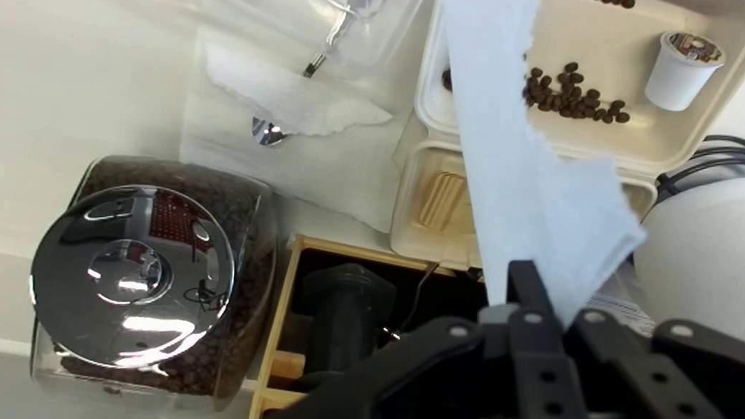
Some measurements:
Any idea how wide the small white cup is?
A: 7.4 cm
B: 4.1 cm
C: 2.2 cm
Answer: B
